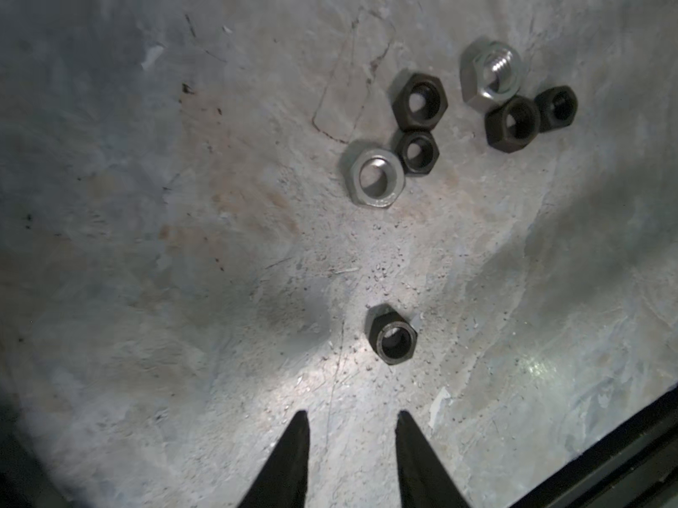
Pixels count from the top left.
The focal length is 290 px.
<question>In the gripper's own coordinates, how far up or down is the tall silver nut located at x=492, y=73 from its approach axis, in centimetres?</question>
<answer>up by 10.1</answer>
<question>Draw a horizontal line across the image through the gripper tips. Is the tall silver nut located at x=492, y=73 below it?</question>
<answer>no</answer>
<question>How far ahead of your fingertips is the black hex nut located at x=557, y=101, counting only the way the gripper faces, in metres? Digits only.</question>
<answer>0.095</answer>
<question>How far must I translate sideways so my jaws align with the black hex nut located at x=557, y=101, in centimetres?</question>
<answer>right by 10.2</answer>
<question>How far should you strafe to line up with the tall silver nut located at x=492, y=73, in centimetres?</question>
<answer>right by 6.6</answer>
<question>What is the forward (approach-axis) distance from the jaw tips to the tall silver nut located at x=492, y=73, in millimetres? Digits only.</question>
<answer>91</answer>
